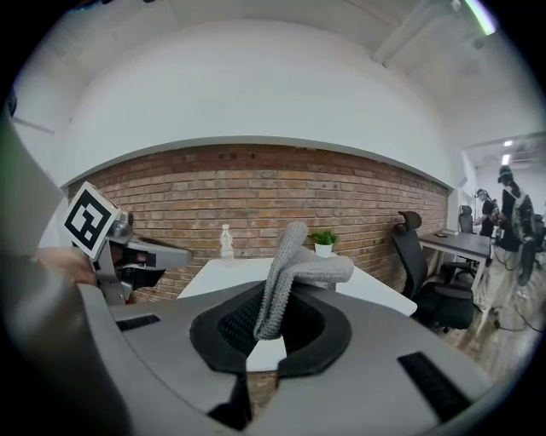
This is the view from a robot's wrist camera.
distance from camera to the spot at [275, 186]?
Roughly 30.0 inches.
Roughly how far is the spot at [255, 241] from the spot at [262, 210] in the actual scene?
Just about 7.5 inches.
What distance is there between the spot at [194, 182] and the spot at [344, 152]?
About 38.6 inches apart.
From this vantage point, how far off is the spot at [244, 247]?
Approximately 29.9 inches.
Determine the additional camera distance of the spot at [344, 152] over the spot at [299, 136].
Estimated 5.0 inches.
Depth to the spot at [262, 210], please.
Close to 29.9 inches.
